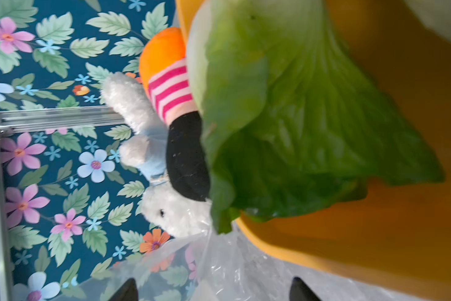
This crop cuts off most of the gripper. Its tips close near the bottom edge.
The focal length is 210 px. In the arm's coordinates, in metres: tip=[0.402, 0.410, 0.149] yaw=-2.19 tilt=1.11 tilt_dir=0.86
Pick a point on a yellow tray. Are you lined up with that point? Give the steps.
Yellow tray: at (349, 245)
Where the gripper would land if it went straight down: (299, 247)
Gap right in the image ≈ 0.018 m
Gap up in the image ≈ 0.011 m
Image right, in the arm's axes = (cos(yaw), sin(yaw)) = (cos(-2.19), sin(-2.19)) = (-0.580, -0.814)
Image up, in the arm's axes = (-sin(yaw), cos(yaw)) = (0.814, -0.580)
Move = gap right × image right + gap up × image up = 0.018 × (-0.580, -0.814) + 0.011 × (0.814, -0.580) = (-0.001, -0.021) m
Goal = tip + move = (0.402, 0.410) + (-0.001, -0.021) = (0.401, 0.389) m
Distance to move = √((-0.001)² + (-0.021)²) = 0.021 m
Lined up (within 0.02 m)? 0.021 ≥ 0.02, so no
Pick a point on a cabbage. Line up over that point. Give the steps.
Cabbage: at (304, 131)
Where the gripper would land if it went straight down: (299, 247)
Gap right in the image ≈ 0.006 m
Gap up in the image ≈ 0.066 m
Image right, in the arm's axes = (cos(yaw), sin(yaw)) = (cos(-2.19), sin(-2.19)) = (-0.580, -0.814)
Image up, in the arm's axes = (-sin(yaw), cos(yaw)) = (0.814, -0.580)
Move = gap right × image right + gap up × image up = 0.006 × (-0.580, -0.814) + 0.066 × (0.814, -0.580) = (0.050, -0.043) m
Goal = tip + move = (0.402, 0.410) + (0.050, -0.043) = (0.452, 0.367) m
Distance to move = √(0.050² + (-0.043)²) = 0.066 m
Lined up before the move (within 0.02 m)? 0.066 ≥ 0.02, so no
